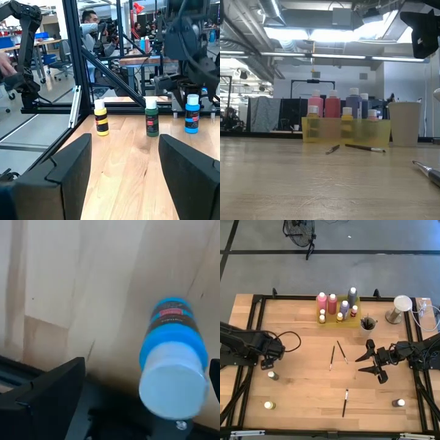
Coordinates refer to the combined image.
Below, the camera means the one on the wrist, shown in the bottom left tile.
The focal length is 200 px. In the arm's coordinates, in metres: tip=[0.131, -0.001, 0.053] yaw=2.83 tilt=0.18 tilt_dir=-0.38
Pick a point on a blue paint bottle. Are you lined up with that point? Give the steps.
Blue paint bottle: at (171, 333)
Spot straight below the gripper: (146, 366)
Offset right in the image ≈ 0.012 m
Offset up in the image ≈ 0.023 m
Image right, in the arm's axes = (cos(yaw), sin(yaw)) = (cos(2.83), sin(2.83)) = (-0.952, 0.307)
Image up, in the arm's axes = (-sin(yaw), cos(yaw)) = (-0.307, -0.952)
Move = offset right * image right + offset up * image up = 0.012 * (-0.952, 0.307) + 0.023 * (-0.307, -0.952) = (-0.018, -0.018) m
New position = tip + move = (0.131, -0.001) + (-0.018, -0.018) = (0.113, -0.019) m
Length of the move = sqrt((-0.018)^2 + (-0.018)^2) = 0.025 m
Lined up (within 0.02 m)? 0.025 >= 0.02, so no
